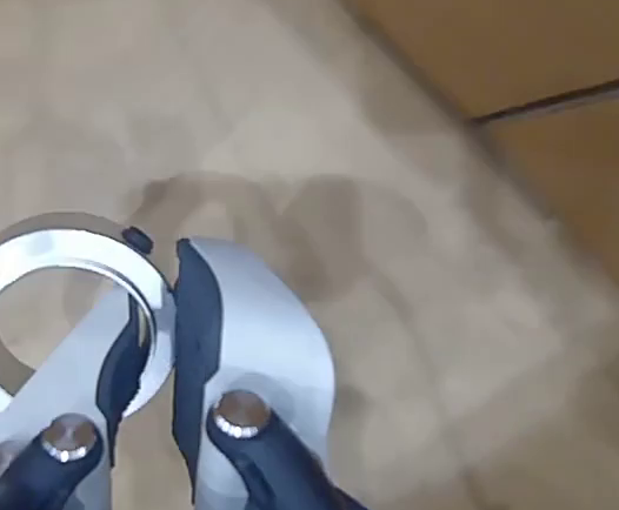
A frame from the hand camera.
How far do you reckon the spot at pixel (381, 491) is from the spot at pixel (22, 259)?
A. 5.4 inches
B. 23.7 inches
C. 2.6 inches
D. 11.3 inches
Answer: A
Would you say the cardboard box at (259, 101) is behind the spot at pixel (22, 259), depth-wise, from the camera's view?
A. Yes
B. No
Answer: A
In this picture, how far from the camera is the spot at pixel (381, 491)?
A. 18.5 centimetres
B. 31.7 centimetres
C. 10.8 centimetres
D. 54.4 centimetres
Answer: A
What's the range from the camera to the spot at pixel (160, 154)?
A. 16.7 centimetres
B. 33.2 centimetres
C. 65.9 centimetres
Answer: A
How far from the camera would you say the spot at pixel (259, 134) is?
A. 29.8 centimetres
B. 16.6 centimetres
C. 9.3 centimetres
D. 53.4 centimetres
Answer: B
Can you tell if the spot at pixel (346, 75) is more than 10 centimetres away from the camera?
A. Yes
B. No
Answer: A
